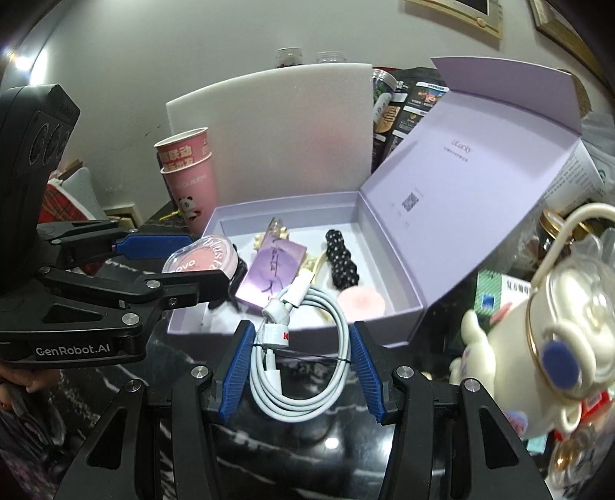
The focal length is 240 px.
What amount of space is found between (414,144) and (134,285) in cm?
32.7

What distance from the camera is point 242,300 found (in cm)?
23.7

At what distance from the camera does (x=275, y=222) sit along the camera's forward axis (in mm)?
301

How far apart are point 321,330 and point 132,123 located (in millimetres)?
915

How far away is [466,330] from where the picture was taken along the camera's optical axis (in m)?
0.13

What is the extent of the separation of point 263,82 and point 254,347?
1.052 feet

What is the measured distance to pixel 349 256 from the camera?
28.5 centimetres

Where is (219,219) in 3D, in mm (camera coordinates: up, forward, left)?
(67, 350, 130)

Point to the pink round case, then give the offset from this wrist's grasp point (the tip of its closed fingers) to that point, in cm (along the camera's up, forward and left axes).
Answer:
[361,302], offset (-0.3, 9.9, -5.7)

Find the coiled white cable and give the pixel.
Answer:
(304,346)

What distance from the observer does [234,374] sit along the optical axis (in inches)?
3.15

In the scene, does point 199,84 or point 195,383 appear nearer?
point 195,383

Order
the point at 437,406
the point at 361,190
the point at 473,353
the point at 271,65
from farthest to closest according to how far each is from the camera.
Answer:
the point at 271,65
the point at 361,190
the point at 473,353
the point at 437,406

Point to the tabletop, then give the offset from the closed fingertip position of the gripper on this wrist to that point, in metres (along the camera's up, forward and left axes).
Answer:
(308, 442), offset (-0.111, 0.023, -0.003)

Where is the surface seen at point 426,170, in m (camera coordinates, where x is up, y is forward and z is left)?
(0.103, 0.226, -0.140)

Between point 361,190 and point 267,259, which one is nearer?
point 267,259

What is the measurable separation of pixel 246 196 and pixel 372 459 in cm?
39.1

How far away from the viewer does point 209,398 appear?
0.07m

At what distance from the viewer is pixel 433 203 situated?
20.4cm

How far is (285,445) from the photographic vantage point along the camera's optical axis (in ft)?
0.50
